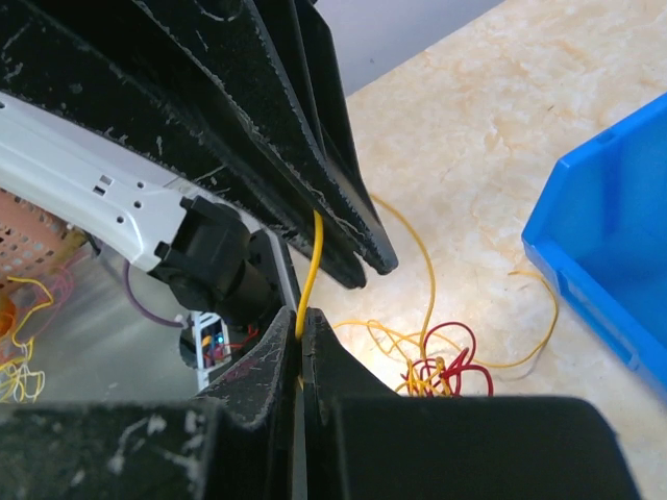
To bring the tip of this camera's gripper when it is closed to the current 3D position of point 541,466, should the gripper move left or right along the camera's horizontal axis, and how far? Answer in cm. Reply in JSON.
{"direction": "right", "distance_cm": 2.4}

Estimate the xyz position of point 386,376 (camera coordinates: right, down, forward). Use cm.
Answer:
(4.5, 11.0, 39.3)

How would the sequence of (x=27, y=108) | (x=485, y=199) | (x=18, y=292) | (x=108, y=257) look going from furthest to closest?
(x=18, y=292), (x=108, y=257), (x=485, y=199), (x=27, y=108)

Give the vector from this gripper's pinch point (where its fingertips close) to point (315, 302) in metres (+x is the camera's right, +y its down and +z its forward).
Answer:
(-0.010, 0.033, 0.321)

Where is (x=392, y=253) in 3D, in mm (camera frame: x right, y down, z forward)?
(16, 1, 124)

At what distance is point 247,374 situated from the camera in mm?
88

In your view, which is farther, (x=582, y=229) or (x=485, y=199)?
(x=485, y=199)

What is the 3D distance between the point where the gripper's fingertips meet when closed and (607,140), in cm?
25.2

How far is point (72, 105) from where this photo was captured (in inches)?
3.32

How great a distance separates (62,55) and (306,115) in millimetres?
53

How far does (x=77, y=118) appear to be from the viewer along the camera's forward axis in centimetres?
8.6

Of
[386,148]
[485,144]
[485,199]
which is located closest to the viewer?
[485,199]

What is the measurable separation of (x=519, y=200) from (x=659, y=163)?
0.393ft

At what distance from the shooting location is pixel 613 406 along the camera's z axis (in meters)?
0.310

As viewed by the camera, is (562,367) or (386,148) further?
(386,148)

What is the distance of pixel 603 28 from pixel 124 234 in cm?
53.1

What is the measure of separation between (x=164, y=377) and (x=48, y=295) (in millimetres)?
320

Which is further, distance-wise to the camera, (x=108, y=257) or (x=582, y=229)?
(x=108, y=257)

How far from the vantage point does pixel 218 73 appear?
0.086 m

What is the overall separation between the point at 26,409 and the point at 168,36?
7.7cm

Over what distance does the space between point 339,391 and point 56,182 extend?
1.083ft

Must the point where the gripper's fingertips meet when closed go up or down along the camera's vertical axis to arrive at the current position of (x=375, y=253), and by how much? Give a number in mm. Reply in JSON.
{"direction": "up", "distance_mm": 21}

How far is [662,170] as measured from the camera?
33.1cm

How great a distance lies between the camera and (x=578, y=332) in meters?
0.345

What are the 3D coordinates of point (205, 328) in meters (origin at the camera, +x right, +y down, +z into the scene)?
(-0.146, 0.090, 0.508)

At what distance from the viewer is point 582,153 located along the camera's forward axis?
0.296 meters

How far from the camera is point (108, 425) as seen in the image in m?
0.032
